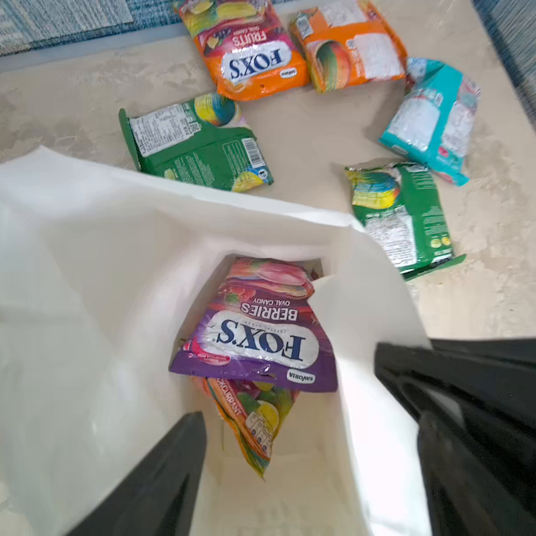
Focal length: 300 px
1. How far off are the gripper fingertips from the green packet @ (192, 142), in mm? Answer in JSON.
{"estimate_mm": 348}
